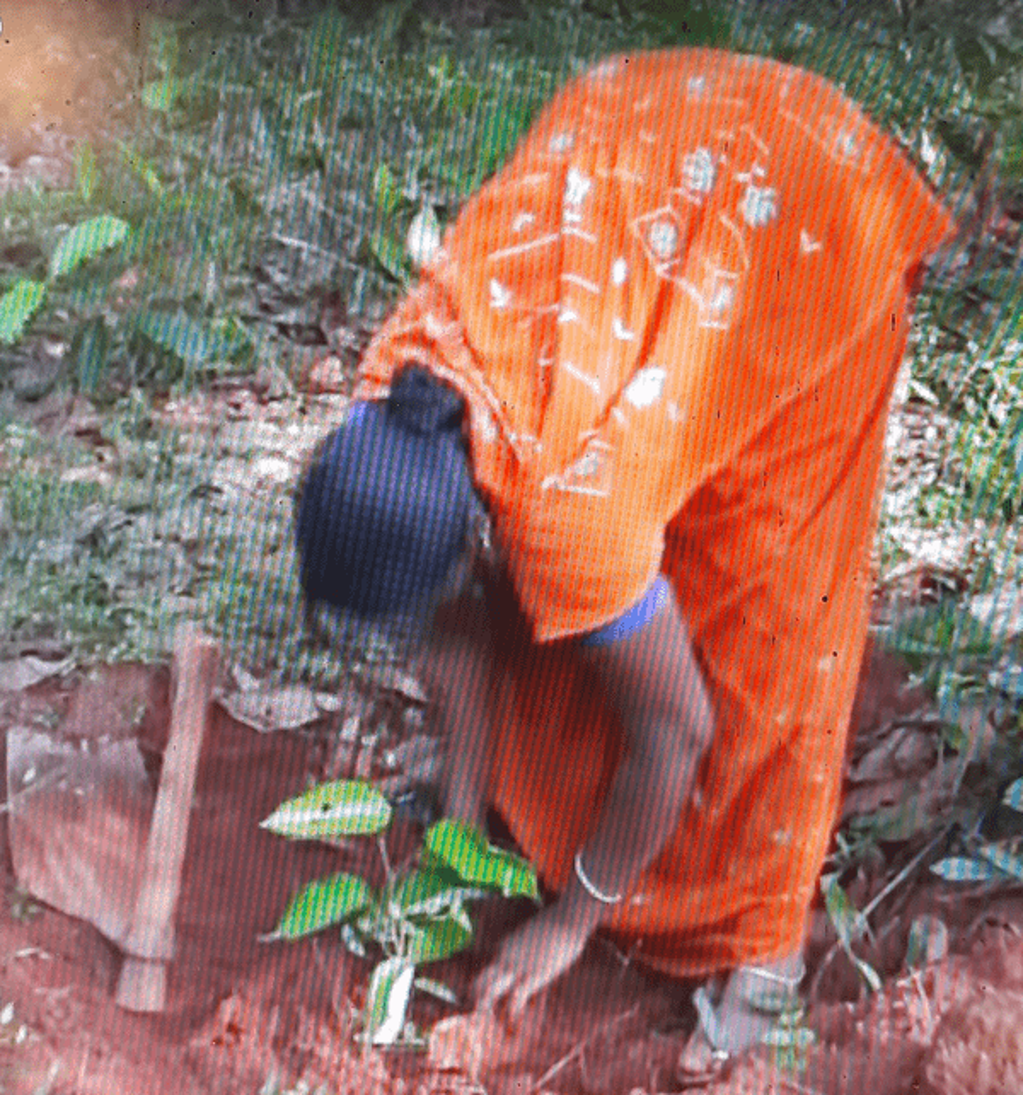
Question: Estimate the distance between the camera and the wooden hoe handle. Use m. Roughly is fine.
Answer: 2.1

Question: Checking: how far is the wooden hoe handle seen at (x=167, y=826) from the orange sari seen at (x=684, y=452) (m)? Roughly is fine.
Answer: 0.7

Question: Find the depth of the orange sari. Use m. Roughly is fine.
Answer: 1.9

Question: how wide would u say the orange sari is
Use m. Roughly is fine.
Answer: 0.5

